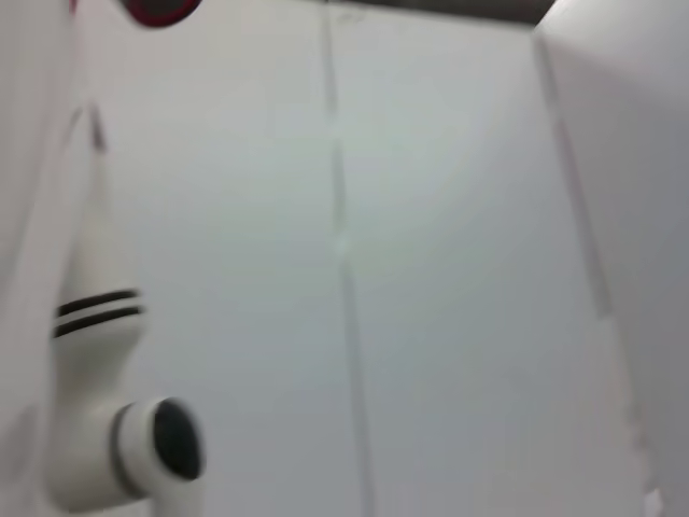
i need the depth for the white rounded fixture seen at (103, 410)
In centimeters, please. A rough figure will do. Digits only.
46

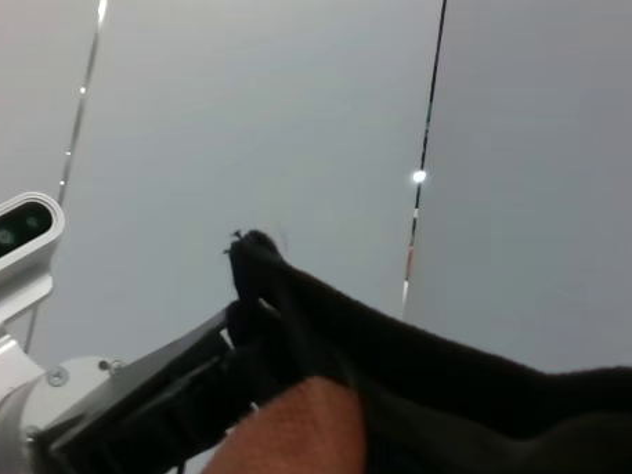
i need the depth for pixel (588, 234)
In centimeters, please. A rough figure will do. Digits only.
75

